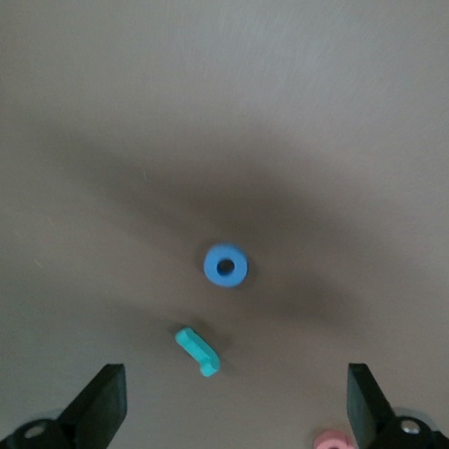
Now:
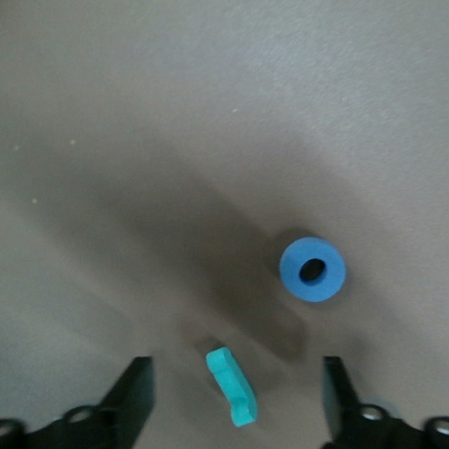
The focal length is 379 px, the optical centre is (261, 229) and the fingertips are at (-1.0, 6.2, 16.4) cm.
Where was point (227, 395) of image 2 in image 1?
[195, 358]
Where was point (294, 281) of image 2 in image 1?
[215, 276]
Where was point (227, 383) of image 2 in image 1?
[193, 350]
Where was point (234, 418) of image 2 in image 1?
[202, 371]
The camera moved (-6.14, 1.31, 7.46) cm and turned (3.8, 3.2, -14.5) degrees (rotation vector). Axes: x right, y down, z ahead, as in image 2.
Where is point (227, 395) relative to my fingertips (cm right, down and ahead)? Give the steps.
Match in image 1: (195, 358)
Lens distortion: small
With the camera's turn undone = (195, 358) rotated by (-3.8, -3.2, 14.5) degrees = (137, 364)
Shift in x = 137 - 227 = -90 px
Pixels from centre = 137 - 261 = -124 px
Depth = (focal length × move right - pixels from centre × move ahead) / shift = (379 × (-6.14) - (-124) × 7.46) / (-90) = (-2327.06 - (-925.04)) / (-90) = -1402.02 / (-90) = 15.6 cm
Right of the camera = (x - centre x) × depth / focal length = (227 - 261) × 15.6 / 379 = -1.4 cm
Down from the camera = (y - centre y) × depth / focal length = (395 - 229) × 15.6 / 379 = 6.8 cm
From the fingertips = (right, down, depth) - fingertips = (-1.4, 6.8, 15.6) - (-1.0, 6.2, 16.4) = (-0.4, 0.6, -0.8) cm
Between the fingers? yes
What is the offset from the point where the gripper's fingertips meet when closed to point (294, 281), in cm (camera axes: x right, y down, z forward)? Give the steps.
Match in image 1: (215, 276)
Lens distortion: small
With the camera's turn undone = (215, 276) rotated by (-3.8, -3.2, 14.5) degrees = (179, 286)
Shift in x = 179 - 294 = -115 px
Pixels from centre = 179 - 261 = -82 px
Depth = (focal length × move right - pixels from centre × move ahead) / shift = (379 × (-6.14) - (-82) × 7.46) / (-115) = (-2327.06 - (-611.72)) / (-115) = -1715.34 / (-115) = 14.9 cm
Right of the camera = (x - centre x) × depth / focal length = (294 - 261) × 14.9 / 379 = 1.3 cm
Down from the camera = (y - centre y) × depth / focal length = (281 - 229) × 14.9 / 379 = 2.0 cm
From the fingertips = (right, down, depth) - fingertips = (1.3, 2.0, 14.9) - (-1.0, 6.2, 16.4) = (2.3, -4.2, -1.5) cm
Between the fingers? no
